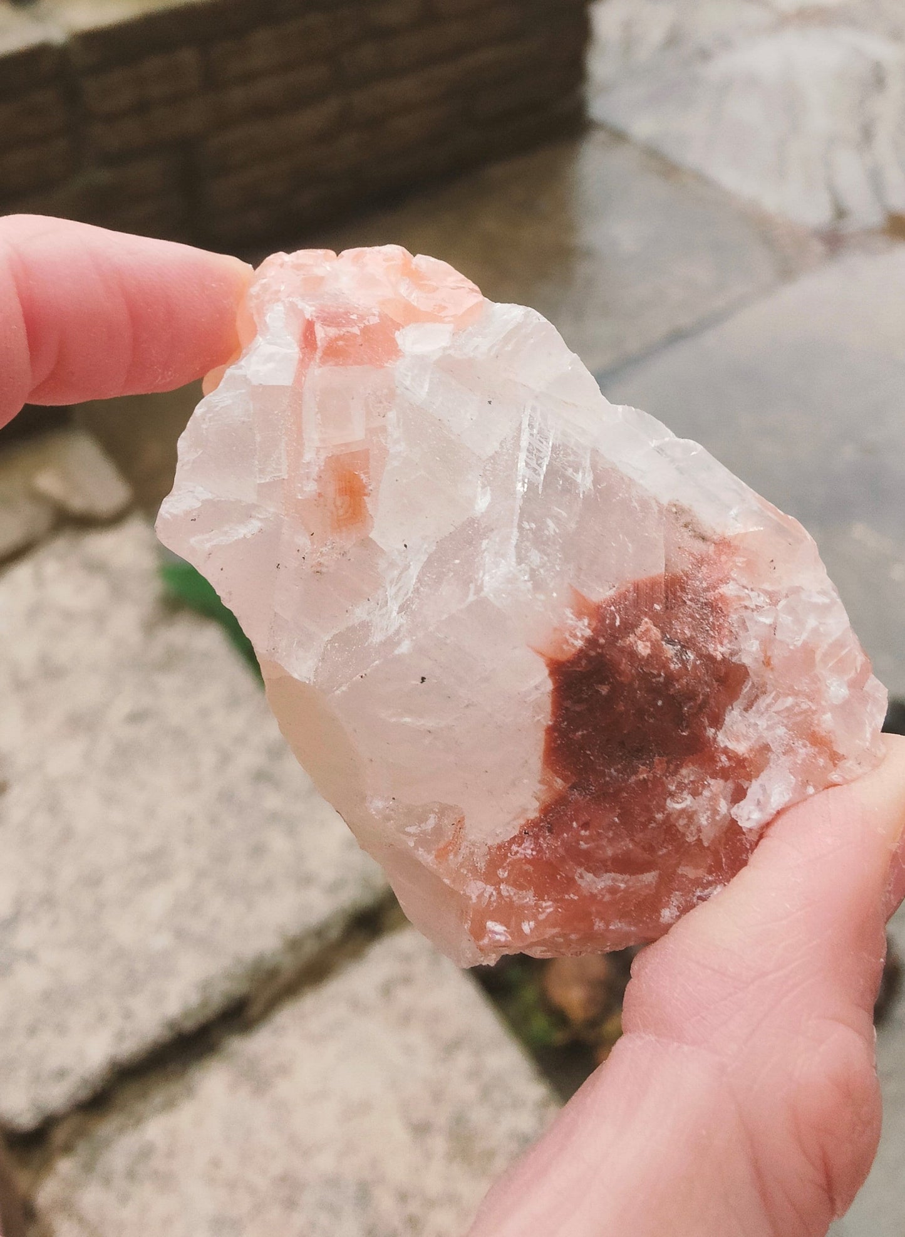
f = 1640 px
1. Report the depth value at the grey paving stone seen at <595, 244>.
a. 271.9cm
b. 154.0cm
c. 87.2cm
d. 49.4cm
b. 154.0cm
